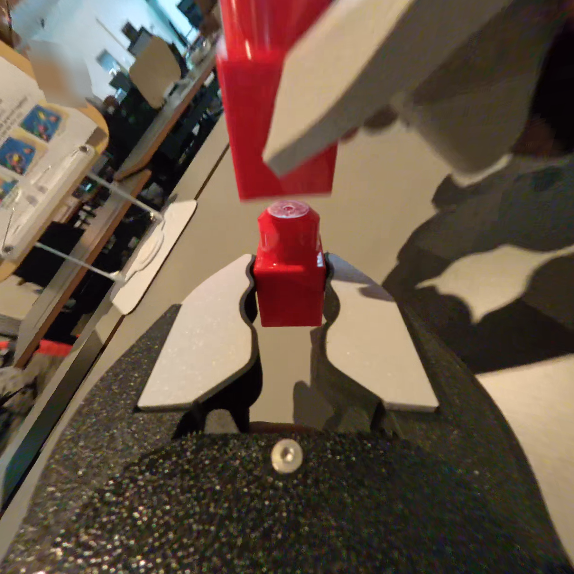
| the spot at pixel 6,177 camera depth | 38.3 cm |
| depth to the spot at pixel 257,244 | 28.2 cm |
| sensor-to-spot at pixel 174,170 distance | 204.5 cm |
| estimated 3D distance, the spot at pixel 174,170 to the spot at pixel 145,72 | 63.7 cm |
